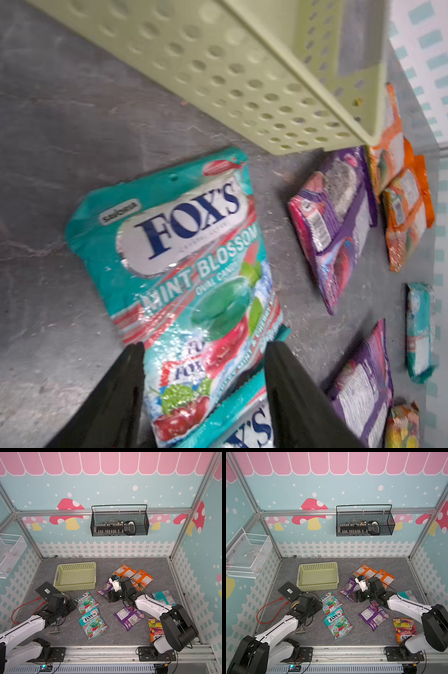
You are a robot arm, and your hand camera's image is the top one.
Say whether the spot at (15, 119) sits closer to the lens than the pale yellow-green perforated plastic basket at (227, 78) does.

yes

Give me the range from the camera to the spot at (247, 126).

approximately 19.7cm

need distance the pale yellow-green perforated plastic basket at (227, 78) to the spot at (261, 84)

approximately 2.1cm

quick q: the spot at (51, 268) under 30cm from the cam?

yes

